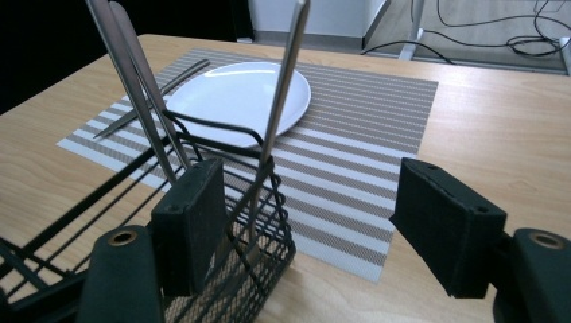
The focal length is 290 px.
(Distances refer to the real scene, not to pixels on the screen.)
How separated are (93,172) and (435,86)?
17.81 inches

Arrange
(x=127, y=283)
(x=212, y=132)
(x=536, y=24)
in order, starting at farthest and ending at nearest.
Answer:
(x=536, y=24)
(x=212, y=132)
(x=127, y=283)

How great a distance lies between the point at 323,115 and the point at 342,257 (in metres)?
0.195

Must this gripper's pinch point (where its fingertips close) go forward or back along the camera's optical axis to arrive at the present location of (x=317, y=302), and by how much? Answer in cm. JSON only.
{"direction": "forward", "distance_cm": 10.9}

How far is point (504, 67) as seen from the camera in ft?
4.703

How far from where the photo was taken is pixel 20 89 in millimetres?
943

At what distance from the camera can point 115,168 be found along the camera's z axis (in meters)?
0.354

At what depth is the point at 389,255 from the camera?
0.785ft

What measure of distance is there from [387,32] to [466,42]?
0.453 meters

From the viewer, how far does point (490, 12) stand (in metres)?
1.867

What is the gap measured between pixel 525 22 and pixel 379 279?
2227 millimetres

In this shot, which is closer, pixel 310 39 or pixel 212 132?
pixel 212 132

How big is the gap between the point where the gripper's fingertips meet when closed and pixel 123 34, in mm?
145

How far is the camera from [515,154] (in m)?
0.296

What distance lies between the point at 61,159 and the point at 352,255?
38.4cm

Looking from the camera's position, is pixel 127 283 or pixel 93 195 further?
pixel 93 195

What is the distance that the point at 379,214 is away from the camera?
26.6 cm

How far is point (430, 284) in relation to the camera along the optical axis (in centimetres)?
21.9

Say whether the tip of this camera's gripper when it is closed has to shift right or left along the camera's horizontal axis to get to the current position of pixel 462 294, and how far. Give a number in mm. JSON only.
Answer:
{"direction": "right", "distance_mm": 35}

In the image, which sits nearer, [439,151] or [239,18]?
[439,151]

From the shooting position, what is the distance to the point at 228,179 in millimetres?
320

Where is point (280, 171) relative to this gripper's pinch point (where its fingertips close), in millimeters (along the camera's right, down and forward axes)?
(-13, 2, 205)

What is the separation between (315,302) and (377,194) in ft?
0.384

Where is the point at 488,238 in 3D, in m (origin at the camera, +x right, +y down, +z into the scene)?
(0.047, 0.018, 0.068)

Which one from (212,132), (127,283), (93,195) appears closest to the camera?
(127,283)

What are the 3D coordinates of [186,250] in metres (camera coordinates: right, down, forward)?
(-0.023, 0.021, 0.070)

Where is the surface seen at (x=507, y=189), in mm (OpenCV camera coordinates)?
(206, 25, 269)
